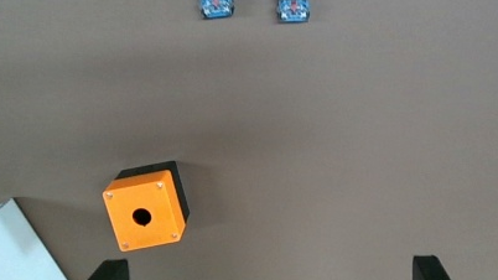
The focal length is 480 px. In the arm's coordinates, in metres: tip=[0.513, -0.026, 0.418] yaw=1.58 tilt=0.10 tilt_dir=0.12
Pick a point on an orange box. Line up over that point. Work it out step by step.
Orange box: pixel (145, 201)
Spot straight below the gripper: (287, 66)
Error right in the picture ≈ -0.164 m
Error up in the picture ≈ -0.144 m
Picture right, in the arm's axes = (cos(yaw), sin(yaw)) = (cos(1.58), sin(1.58)) = (-0.009, 1.000)
Picture up, in the arm's axes = (-sin(yaw), cos(yaw)) = (-1.000, -0.009)
Move = error right · picture right + error up · picture up = -0.164 · (-0.009, 1.000) + (-0.144) · (-1.000, -0.009) = (0.145, -0.163) m
Goal = tip + move = (0.513, -0.026) + (0.145, -0.163) = (0.658, -0.189) m
Distance to move = √(0.145² + (-0.163)²) = 0.218 m
Lined up to begin with (within 0.02 m)? 0.218 ≥ 0.02, so no
